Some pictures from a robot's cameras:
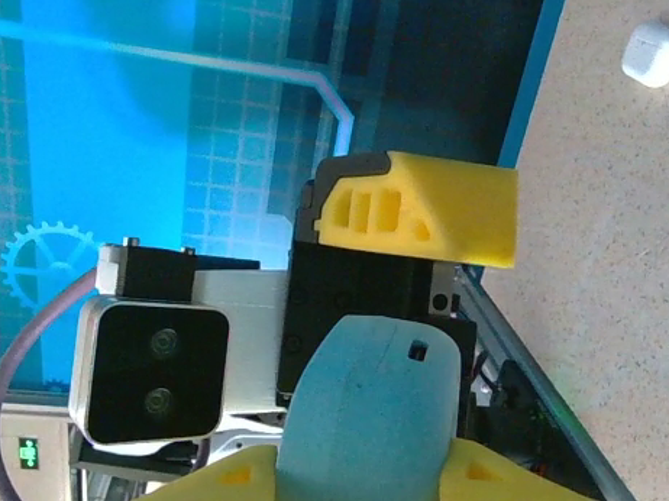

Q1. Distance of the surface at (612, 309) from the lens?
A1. Depth: 0.480 m.

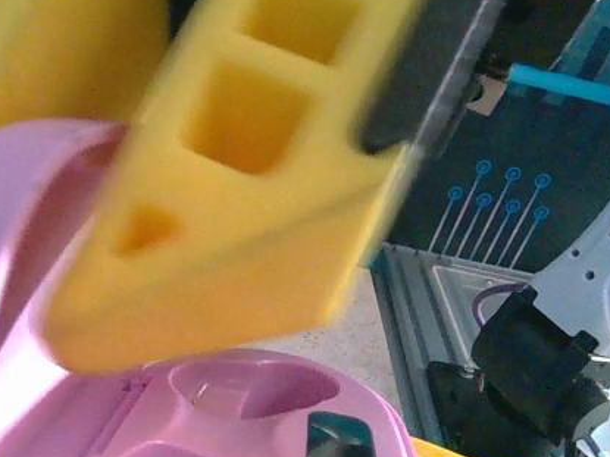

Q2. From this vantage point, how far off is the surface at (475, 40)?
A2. Estimated at 0.059 m.

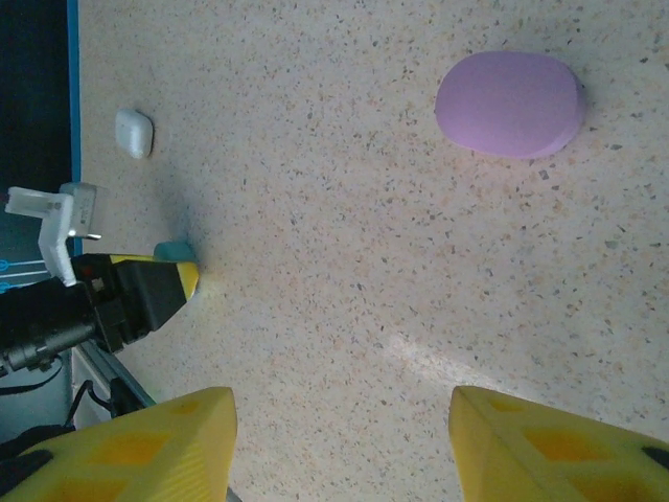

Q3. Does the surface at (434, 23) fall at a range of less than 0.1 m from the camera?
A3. No

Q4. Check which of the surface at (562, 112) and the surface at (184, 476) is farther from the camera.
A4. The surface at (562, 112), I'd say.

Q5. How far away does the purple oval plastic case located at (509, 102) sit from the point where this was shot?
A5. Depth: 0.164 m.

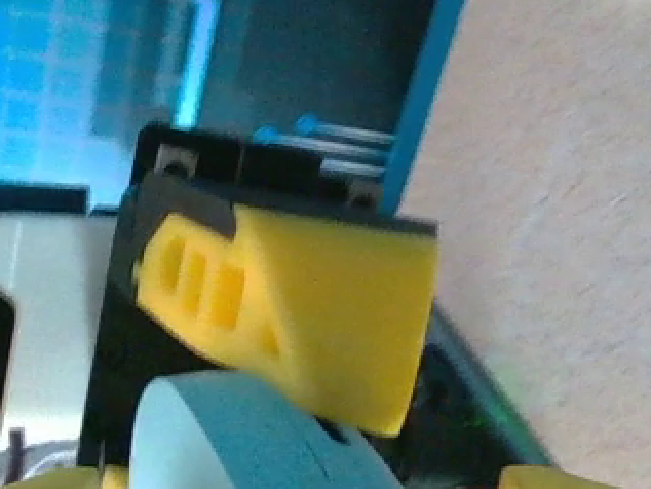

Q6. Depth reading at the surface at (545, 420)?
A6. The surface at (545, 420) sits about 0.536 m away.

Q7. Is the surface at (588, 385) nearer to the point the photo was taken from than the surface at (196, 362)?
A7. No

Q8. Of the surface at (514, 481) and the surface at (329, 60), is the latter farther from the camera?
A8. Yes

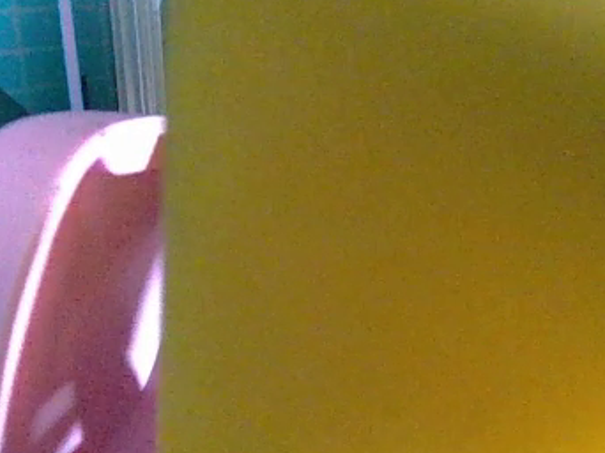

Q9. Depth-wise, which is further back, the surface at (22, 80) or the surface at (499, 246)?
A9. the surface at (22, 80)

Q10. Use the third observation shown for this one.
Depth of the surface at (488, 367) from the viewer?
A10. Roughly 0.209 m from the viewpoint.

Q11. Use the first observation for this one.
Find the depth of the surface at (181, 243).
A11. Roughly 0.786 m.

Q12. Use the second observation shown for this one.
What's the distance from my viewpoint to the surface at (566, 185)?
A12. It's about 0.708 m away.

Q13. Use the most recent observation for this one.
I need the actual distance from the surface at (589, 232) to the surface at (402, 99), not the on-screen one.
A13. About 0.008 m apart.

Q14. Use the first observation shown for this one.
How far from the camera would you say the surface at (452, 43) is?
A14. It's 0.711 m away.

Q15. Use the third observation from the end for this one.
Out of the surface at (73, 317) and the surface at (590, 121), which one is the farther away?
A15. the surface at (73, 317)

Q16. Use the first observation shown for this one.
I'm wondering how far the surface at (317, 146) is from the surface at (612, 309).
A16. 0.418 m

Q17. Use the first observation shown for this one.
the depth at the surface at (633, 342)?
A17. About 0.446 m.

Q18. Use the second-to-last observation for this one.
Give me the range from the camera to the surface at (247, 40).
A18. The depth is 0.743 m.

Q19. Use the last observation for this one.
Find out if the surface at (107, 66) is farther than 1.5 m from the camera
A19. No

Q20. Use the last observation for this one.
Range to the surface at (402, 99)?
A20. The depth is 0.025 m.

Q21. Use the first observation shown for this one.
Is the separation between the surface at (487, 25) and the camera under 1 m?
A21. Yes

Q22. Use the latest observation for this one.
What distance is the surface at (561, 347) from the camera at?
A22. Its depth is about 0.027 m.

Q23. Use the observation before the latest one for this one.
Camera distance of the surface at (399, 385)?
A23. The depth is 0.111 m.

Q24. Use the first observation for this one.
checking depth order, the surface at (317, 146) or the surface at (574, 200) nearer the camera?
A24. It looks like the surface at (574, 200) is nearer.

